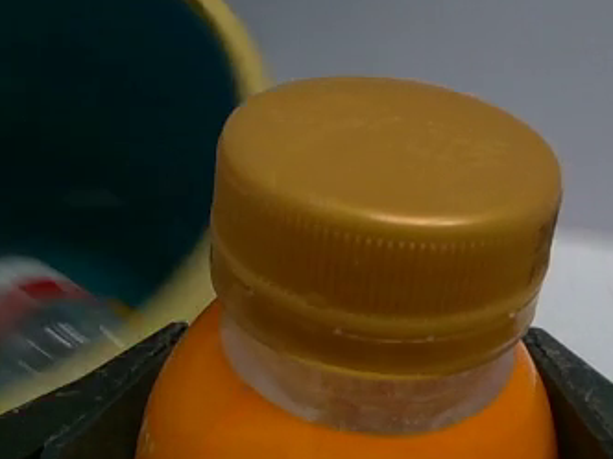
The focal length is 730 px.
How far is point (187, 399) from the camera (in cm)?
9.6
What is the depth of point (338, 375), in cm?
8.3
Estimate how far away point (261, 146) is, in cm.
8.2
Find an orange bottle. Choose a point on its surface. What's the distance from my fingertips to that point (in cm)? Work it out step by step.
Where the fingertips would meet: pixel (355, 343), depth ~ 14.9 cm
Orange bottle: pixel (348, 448), depth ~ 8.7 cm
Ahead = object depth - fingertip depth = 8.7 - 14.9 = -6.2 cm
Right of the fingertips ~ 0.1 cm
Down from the fingertips ~ 0.6 cm
Straight-line distance = sqrt(ahead**2 + right**2 + down**2) = sqrt((-6.2)**2 + 0.1**2 + 0.6**2) = 6.2 cm
